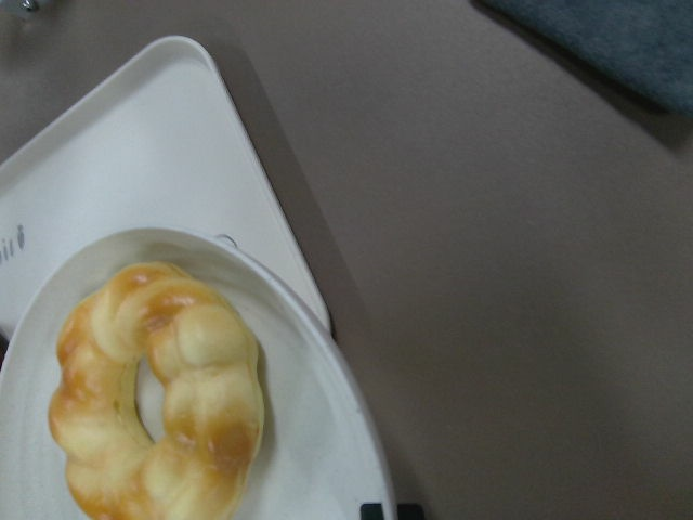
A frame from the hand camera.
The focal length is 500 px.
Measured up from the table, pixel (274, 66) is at 0 cm.
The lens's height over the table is 25 cm.
